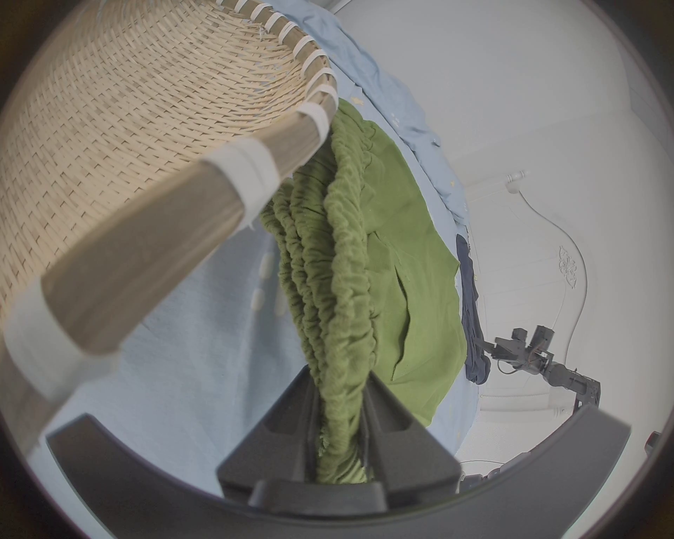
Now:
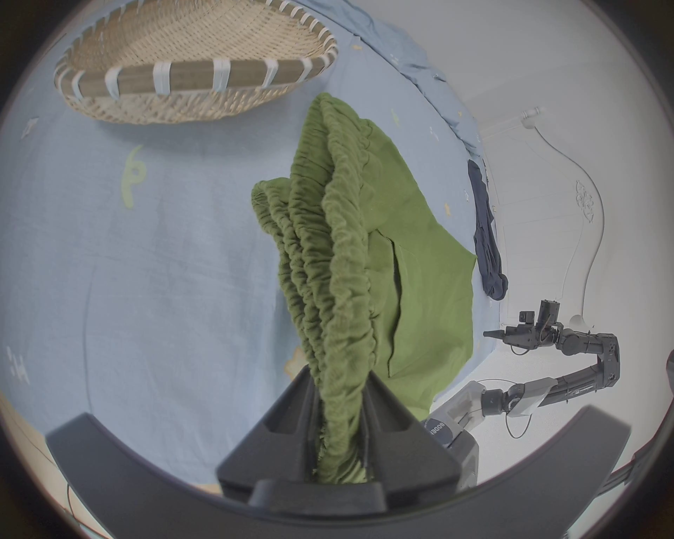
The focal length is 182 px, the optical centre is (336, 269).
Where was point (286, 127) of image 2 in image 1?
[204, 285]
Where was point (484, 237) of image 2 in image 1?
[469, 321]
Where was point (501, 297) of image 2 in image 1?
[483, 381]
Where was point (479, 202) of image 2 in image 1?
[466, 281]
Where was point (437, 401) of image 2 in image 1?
hidden
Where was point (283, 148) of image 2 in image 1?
[194, 344]
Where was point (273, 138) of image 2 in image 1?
[173, 323]
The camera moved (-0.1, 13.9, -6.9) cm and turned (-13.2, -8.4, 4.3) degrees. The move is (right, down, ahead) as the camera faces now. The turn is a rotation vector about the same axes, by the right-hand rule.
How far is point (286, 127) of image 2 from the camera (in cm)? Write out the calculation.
Match in image 1: (204, 285)
Lens distortion: too large to triangulate
Depth by eye ≈ 15.4 cm
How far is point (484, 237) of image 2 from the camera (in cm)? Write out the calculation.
Match in image 1: (469, 321)
Lens distortion: too large to triangulate
Depth by eye ≈ 53.6 cm
